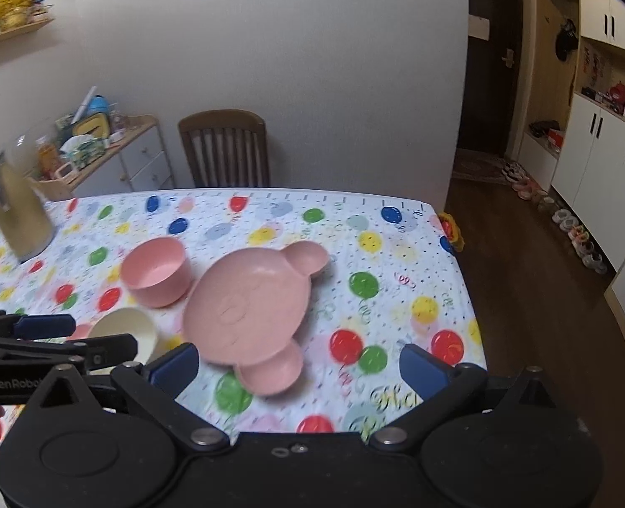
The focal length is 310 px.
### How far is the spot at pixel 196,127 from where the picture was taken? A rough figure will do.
116 cm

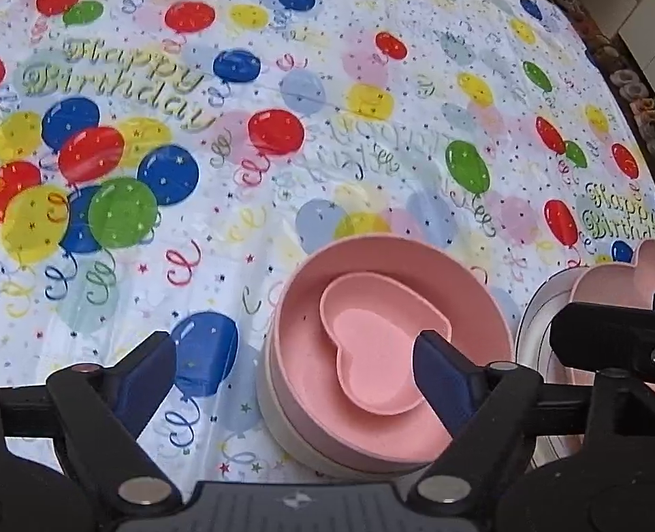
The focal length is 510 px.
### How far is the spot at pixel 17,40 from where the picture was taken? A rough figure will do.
33 cm

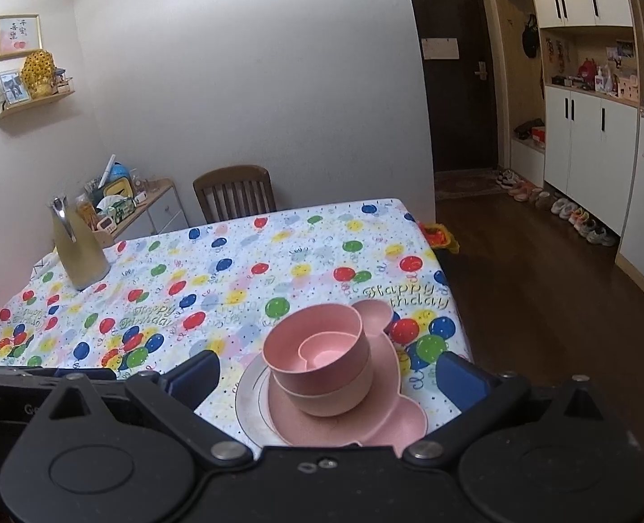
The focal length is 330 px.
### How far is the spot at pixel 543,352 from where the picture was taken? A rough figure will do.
116 cm

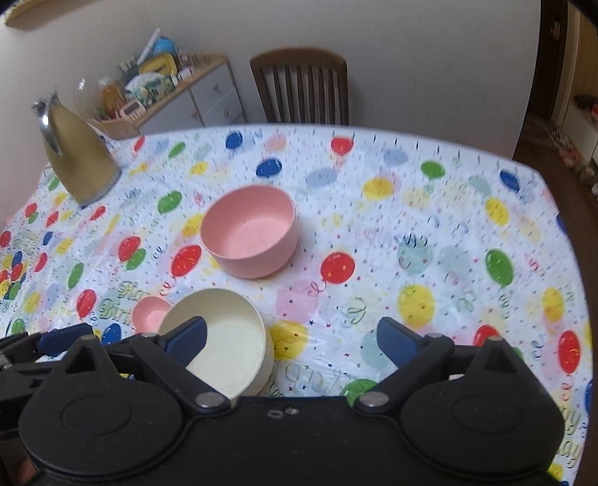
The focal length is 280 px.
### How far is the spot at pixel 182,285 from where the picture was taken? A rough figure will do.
33 cm

